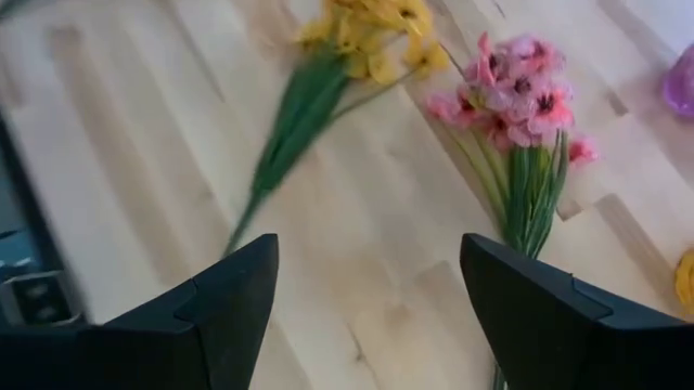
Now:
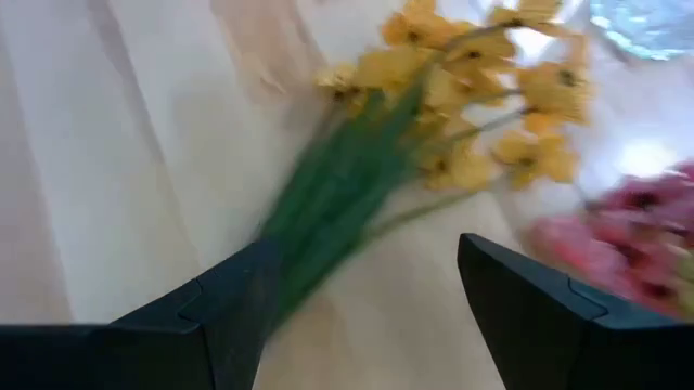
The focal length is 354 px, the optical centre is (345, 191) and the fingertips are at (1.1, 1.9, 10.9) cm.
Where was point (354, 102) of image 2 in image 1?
[309, 47]
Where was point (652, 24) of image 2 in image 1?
out of view
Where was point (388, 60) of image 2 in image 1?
[323, 18]
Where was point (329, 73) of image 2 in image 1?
[300, 33]
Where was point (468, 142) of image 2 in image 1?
[379, 55]
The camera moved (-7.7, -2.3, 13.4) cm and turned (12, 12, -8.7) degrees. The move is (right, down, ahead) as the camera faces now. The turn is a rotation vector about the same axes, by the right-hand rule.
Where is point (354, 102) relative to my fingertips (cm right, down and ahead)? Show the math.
Same point in image 1: (309, 47)
Lens distortion: small
Without the rotation = (309, 47) rotated by (-12, -12, 8.7) degrees = (253, 115)
Shift in x = 253 - 354 = -101 px
Pixels from centre = 253 - 345 = -92 px
Depth = (focal length * move right - pixels from centre * move ahead) / shift = (354 * (-7.7) - (-92) * 13.4) / (-101) = (-2725.8 - (-1232.8)) / (-101) = -1493 / (-101) = 14.8 cm
Right of the camera = (x - centre x) * depth / focal length = (354 - 345) * 14.8 / 354 = 0.4 cm
Down from the camera = (y - centre y) * depth / focal length = (102 - 191) * 14.8 / 354 = -3.7 cm
From the fingertips = (right, down, depth) - fingertips = (0.4, -3.7, 14.8) - (1.1, 1.9, 10.9) = (-0.7, -5.6, 3.9) cm
Would the fingertips close on that exact spot? no
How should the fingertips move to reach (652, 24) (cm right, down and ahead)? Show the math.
Same point in image 1: out of view, so can't triangulate
Depth ~ 19.6 cm
Right of the camera ~ 17.3 cm
Down from the camera ~ -9.4 cm
From the fingertips = (right, down, depth) - fingertips = (17.3, -9.4, 19.6) - (1.1, 1.9, 10.9) = (16.2, -11.3, 8.7) cm
Would the fingertips close on that exact spot? no
